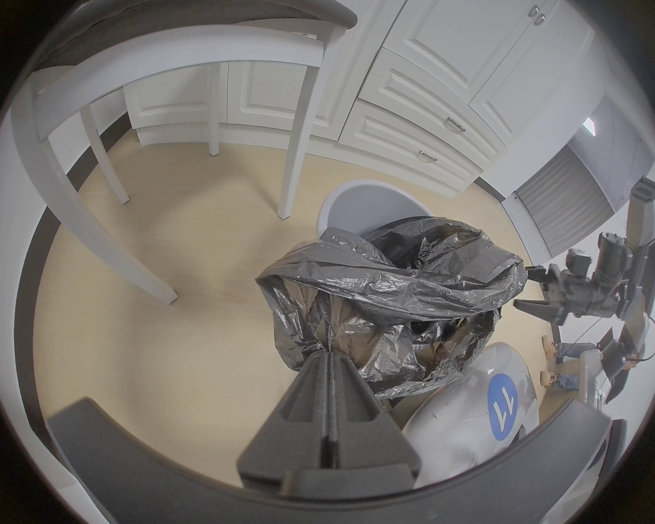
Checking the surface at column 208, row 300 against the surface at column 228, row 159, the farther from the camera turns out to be the surface at column 228, row 159.
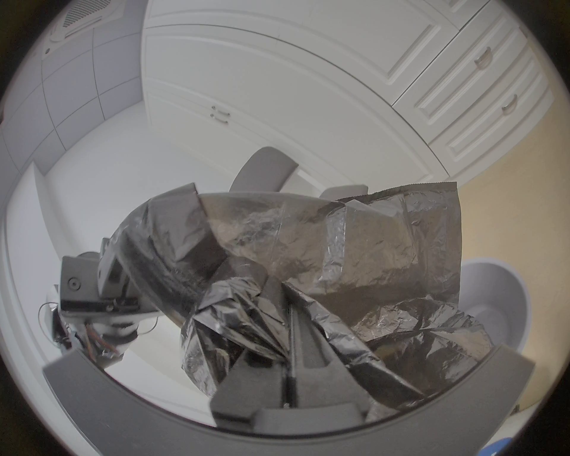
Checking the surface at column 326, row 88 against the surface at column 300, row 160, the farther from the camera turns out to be the surface at column 300, row 160.
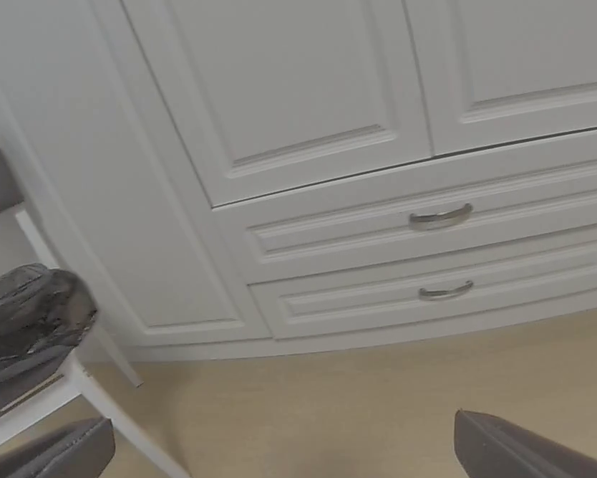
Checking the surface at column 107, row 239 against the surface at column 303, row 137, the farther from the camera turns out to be the surface at column 107, row 239.
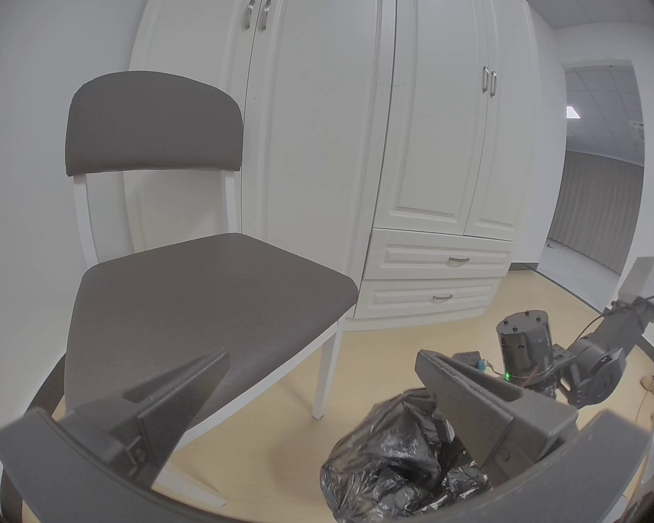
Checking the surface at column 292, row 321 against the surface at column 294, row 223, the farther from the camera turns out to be the surface at column 294, row 223.
